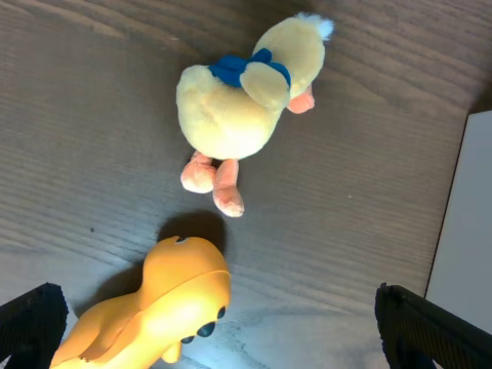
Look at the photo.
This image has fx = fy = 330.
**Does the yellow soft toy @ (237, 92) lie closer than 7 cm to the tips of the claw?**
No

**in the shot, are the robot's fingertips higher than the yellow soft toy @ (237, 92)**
No

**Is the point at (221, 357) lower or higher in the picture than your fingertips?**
Lower

